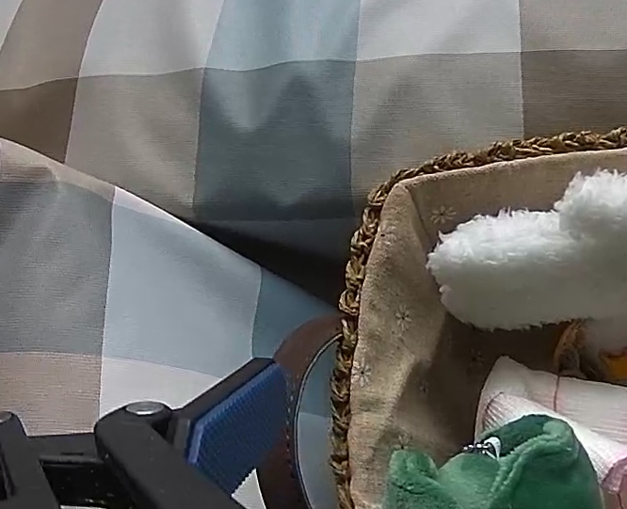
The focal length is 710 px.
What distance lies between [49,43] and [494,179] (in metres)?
0.21

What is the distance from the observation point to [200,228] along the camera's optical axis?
0.885ft

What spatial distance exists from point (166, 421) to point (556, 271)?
0.14m

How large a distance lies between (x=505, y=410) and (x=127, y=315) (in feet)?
0.41

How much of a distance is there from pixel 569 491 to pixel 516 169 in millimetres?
114

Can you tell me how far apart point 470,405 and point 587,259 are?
0.07 m

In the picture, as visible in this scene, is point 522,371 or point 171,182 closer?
point 522,371

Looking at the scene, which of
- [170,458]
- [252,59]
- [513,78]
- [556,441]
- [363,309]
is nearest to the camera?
[170,458]

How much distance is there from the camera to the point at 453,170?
0.23 metres

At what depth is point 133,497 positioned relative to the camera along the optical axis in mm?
88

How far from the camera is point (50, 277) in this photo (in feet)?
0.75

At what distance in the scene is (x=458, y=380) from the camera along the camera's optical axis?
0.24m

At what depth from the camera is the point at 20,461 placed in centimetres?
8.7

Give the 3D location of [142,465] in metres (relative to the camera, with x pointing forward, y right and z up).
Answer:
(0.087, -0.023, -0.027)

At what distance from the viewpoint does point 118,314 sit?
0.749 feet

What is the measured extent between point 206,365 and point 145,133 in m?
0.10

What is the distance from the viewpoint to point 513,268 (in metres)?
0.20

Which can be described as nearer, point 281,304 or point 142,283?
point 142,283

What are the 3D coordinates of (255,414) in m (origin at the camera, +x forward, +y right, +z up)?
(0.121, -0.011, -0.028)

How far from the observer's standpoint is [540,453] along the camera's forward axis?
147mm

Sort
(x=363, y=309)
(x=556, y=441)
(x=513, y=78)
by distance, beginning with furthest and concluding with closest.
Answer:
1. (x=513, y=78)
2. (x=363, y=309)
3. (x=556, y=441)

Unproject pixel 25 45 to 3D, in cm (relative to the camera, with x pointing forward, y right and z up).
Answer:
(30.9, -14.3, 9.5)

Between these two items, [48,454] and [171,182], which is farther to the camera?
[171,182]
